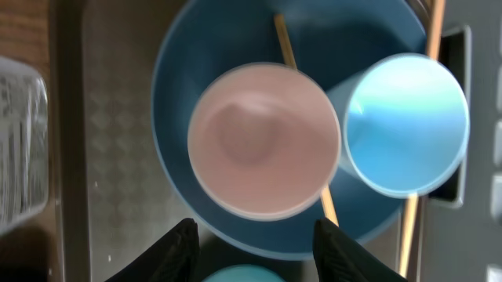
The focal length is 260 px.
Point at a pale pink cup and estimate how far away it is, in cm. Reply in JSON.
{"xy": [263, 130], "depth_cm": 13.6}
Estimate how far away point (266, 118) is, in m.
0.134
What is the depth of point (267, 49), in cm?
20.4
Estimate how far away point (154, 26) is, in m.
0.195
